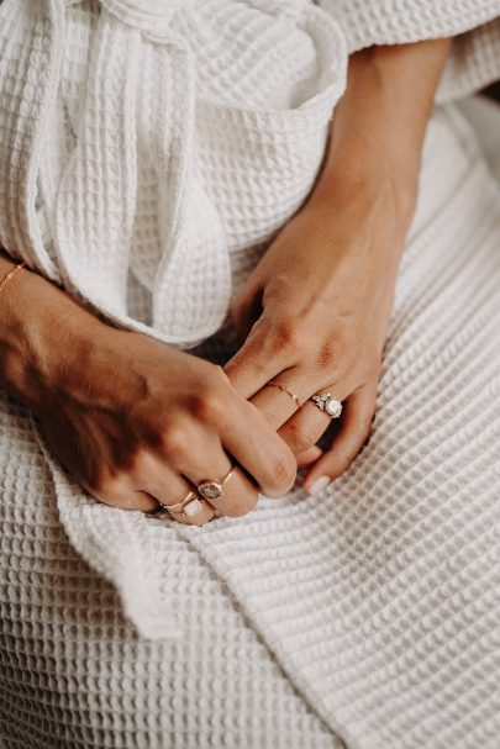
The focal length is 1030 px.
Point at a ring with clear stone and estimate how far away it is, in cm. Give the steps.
Pixel: (185, 505)
Edge pixels: (161, 506), (204, 504)
Size in the image = sqrt((204 - 161)^2 + (506 - 504)^2) = 43 px
Actual size: about 2.0 cm
Distance from the camera = focal length * actual size / size in the image = 1030 * 2.0 / 43 = 47.9 cm
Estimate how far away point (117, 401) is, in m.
0.474
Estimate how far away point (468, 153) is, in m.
0.649
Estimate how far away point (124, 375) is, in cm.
47.8
